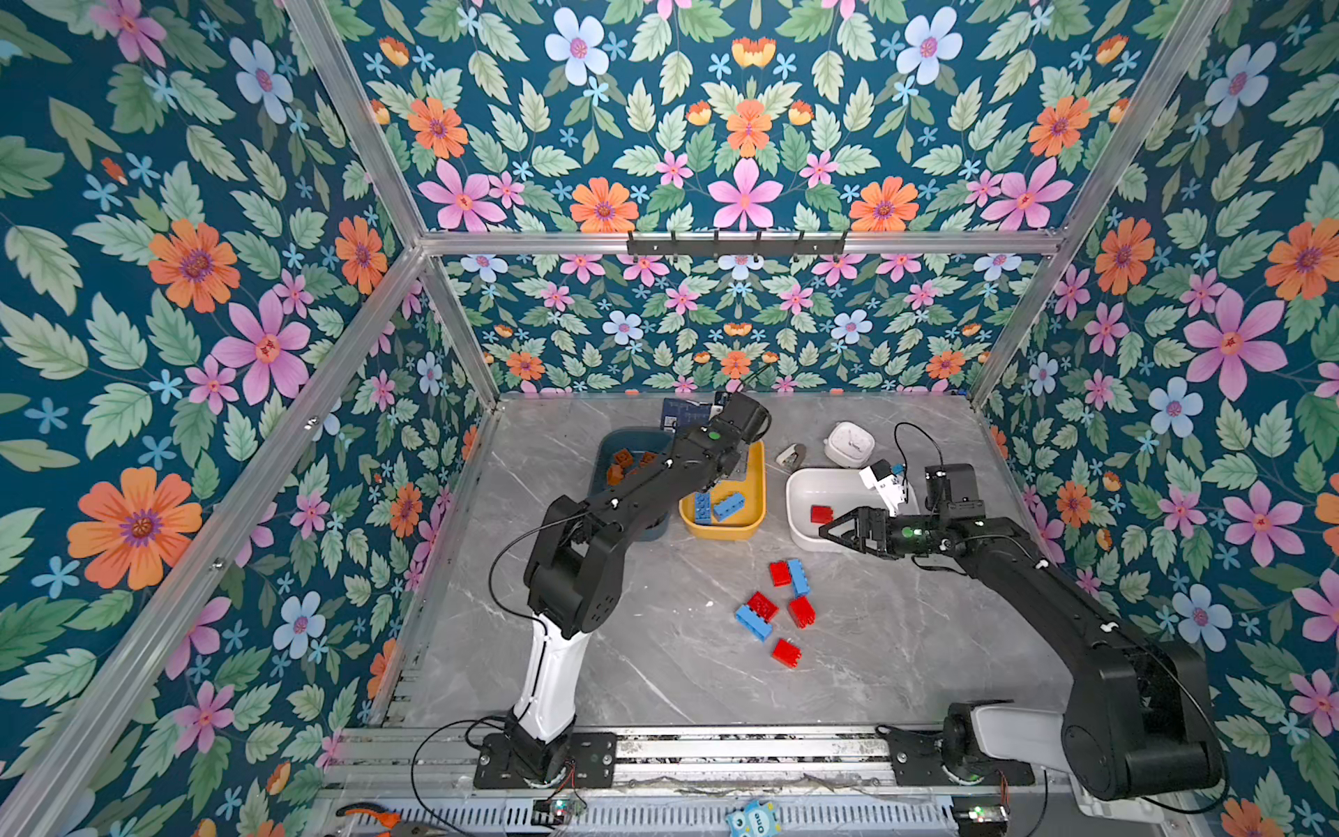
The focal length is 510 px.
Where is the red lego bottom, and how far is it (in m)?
(784, 651), 0.853 m
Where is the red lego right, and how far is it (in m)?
(798, 608), 0.881 m
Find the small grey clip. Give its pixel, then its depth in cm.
(791, 457), 108.7 cm
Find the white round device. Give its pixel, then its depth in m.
(849, 445), 1.088 m
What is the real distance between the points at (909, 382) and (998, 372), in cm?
19.2
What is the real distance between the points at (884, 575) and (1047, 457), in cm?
42.5
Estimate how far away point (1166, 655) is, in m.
0.426
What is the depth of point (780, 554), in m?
0.968
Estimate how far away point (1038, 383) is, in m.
1.053
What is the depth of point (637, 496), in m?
0.573
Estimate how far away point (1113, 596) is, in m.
0.870
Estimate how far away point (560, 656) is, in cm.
57.2
